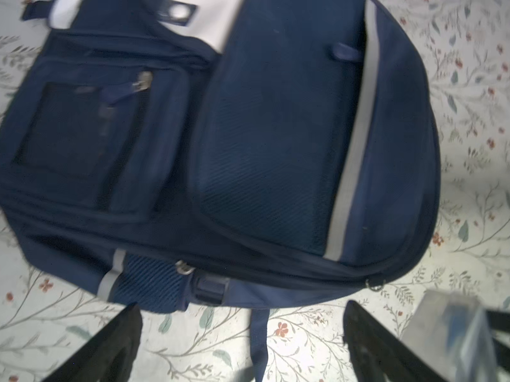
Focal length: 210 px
Is the target, the loose strap at pixel <259, 344>, left or right of where the fingers are?
Answer: right
Given the gripper's current pointing direction, how far ahead of the fingertips is the loose strap at pixel <259, 344>? I need it in inches. Number only.
Answer: 3.3
